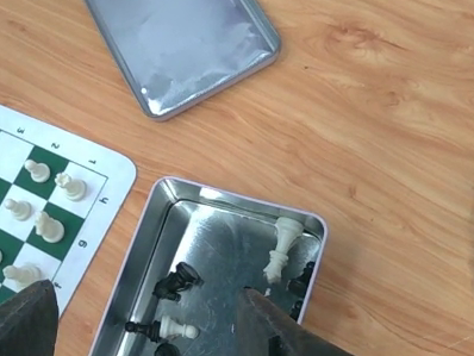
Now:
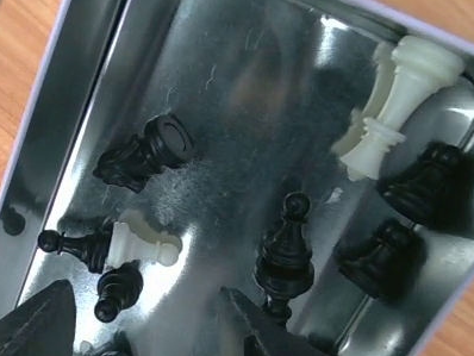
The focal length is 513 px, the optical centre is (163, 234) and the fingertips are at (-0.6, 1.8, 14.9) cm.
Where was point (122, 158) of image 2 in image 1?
[166, 283]
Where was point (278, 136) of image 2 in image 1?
[236, 267]
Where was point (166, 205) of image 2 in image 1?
[188, 307]
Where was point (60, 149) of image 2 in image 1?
[133, 289]
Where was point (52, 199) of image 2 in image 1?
[131, 312]
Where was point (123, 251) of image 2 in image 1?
[167, 330]
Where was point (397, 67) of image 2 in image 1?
[278, 230]
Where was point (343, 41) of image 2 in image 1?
[258, 226]
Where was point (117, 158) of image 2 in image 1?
[163, 284]
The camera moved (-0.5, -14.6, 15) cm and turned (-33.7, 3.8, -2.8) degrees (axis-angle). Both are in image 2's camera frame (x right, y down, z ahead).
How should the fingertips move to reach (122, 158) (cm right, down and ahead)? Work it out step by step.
Match in image 1: (166, 283)
Lens distortion: small
Corrected for the turn = (166, 283) rotated by (33.7, -3.8, 2.8) degrees = (135, -43)
Parallax in y = -43 - 158 = -201 px
Pixels from centre = -43 - 234 = -277 px
Depth = (focal length × move down - pixels from centre × move ahead) / parallax = (513 × (-14.6) - (-277) × 15) / (-201) = (-7489.8 - (-4155)) / (-201) = -3334.8 / (-201) = 16.6 cm
Right of the camera = (x - centre x) × depth / focal length = (122 - 163) × 16.6 / 513 = -1.3 cm
Down from the camera = (y - centre y) × depth / focal length = (158 - 234) × 16.6 / 513 = -2.5 cm
From the fingertips = (right, down, depth) - fingertips = (-1.3, -2.5, 16.6) - (-0.6, 1.8, 14.9) = (-0.7, -4.3, 1.7) cm
Is that point where the fingertips would close? no
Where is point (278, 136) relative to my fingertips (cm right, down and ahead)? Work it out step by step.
Match in image 1: (236, 267)
Lens distortion: small
Corrected for the turn = (236, 267) rotated by (33.7, -3.8, 2.8) degrees = (215, -58)
Parallax in y = -58 - 136 = -194 px
Pixels from centre = -58 - 234 = -292 px
Depth = (focal length × move down - pixels from centre × move ahead) / parallax = (513 × (-14.6) - (-292) × 15) / (-194) = (-7489.8 - (-4380)) / (-194) = -3109.8 / (-194) = 16.0 cm
Right of the camera = (x - centre x) × depth / focal length = (278 - 163) × 16.0 / 513 = 3.6 cm
Down from the camera = (y - centre y) × depth / focal length = (136 - 234) × 16.0 / 513 = -3.1 cm
From the fingertips = (right, down, depth) - fingertips = (3.6, -3.1, 16.0) - (-0.6, 1.8, 14.9) = (4.2, -4.9, 1.1) cm
Is that point where the fingertips would close? no
